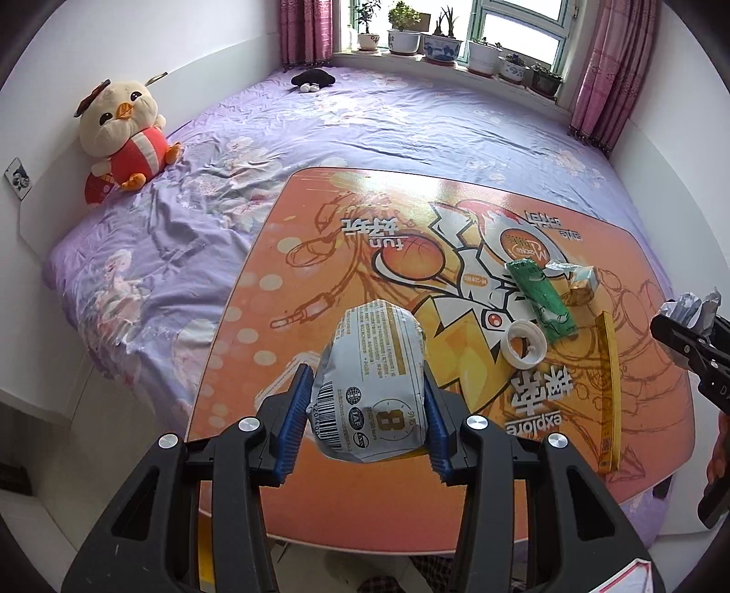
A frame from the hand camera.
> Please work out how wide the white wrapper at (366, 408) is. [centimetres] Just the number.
4.1
